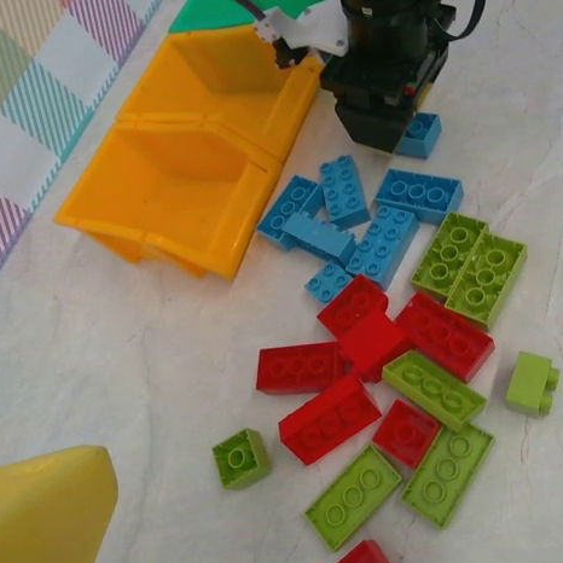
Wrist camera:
Q: If you stood where the camera is, facing the same way, which way, left or right, would you turn your head to look straight at the light blue brick at (382, 248)?
Options: right | left
A: right
Q: If the robot exchanged the positions of the small green brick at (242, 459) and the light blue brick at (382, 248), would the small green brick at (242, 459) appear on the right or left of the light blue brick at (382, 248)?
Options: right | left
A: right
